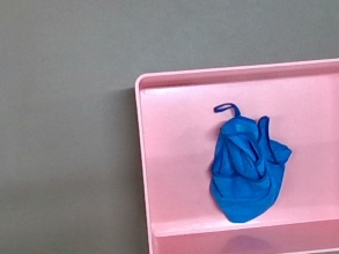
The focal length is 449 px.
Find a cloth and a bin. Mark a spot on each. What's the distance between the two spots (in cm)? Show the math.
Cloth: at (246, 171), depth ~ 61.1 cm
Bin: at (270, 248), depth ~ 58.7 cm
Gap across the image ~ 10.4 cm
Depth gap = 61.1 - 58.7 = 2.4 cm
Distance = sqrt(gap across the image**2 + depth gap**2) = sqrt(10.4**2 + 2.4**2) = 10.7 cm
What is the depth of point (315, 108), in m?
0.64
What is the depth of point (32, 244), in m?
0.65
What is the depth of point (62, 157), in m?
0.63
